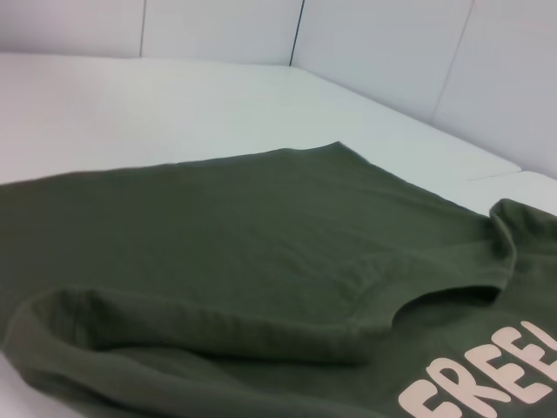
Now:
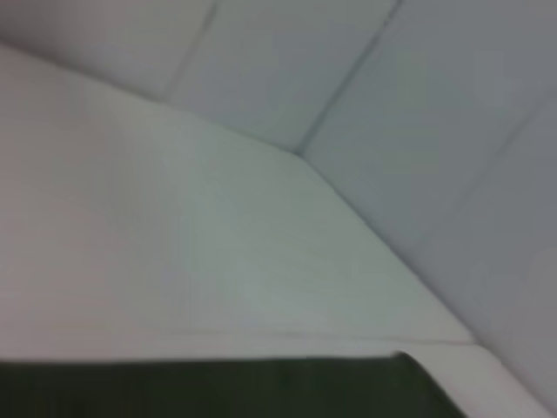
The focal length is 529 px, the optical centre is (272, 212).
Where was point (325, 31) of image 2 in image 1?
out of view
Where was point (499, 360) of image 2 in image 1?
[551, 179]
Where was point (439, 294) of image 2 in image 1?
[474, 141]
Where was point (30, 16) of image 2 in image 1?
out of view
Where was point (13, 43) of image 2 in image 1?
out of view
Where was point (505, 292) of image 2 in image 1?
[536, 111]
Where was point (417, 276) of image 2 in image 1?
[447, 132]
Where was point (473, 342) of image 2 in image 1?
[520, 170]
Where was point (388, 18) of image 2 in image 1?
out of view
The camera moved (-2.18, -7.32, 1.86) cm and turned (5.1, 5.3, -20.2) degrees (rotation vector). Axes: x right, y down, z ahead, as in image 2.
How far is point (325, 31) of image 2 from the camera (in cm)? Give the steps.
In image 1: out of view, so can't triangulate
Estimated depth ≈ 103.1 cm
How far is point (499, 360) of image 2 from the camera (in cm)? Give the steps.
In image 1: (551, 179)
Lens distortion: small
Without the rotation = (551, 179) rotated by (-5.1, -5.3, 20.2) degrees = (480, 312)
Parallax in y = 312 - 360 = -48 px
Pixels from centre = 312 - 212 = 100 px
Depth = (focal length · move down - pixels from centre · move ahead) / parallax = (529 · (-7.32) - 100 · 1.86) / (-48) = (-3872.28 - 186) / (-48) = -4058.28 / (-48) = 84.5 cm
